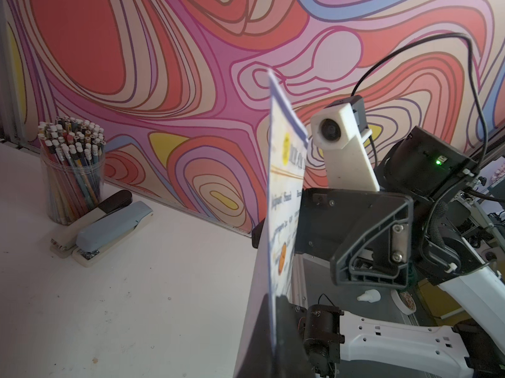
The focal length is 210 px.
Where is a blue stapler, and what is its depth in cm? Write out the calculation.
Location: (98, 238)
Opposite edges: (101, 218), (120, 243)
Size in pixels = √((120 − 101)² + (243 − 218)²) = 31 px
True size ≈ 6.1 cm
Distance from the camera = focal length × true size ÷ size in pixels = 210 × 6.1 ÷ 31 = 41.3 cm
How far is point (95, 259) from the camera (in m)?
0.396
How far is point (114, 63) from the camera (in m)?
0.424
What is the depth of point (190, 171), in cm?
57.0
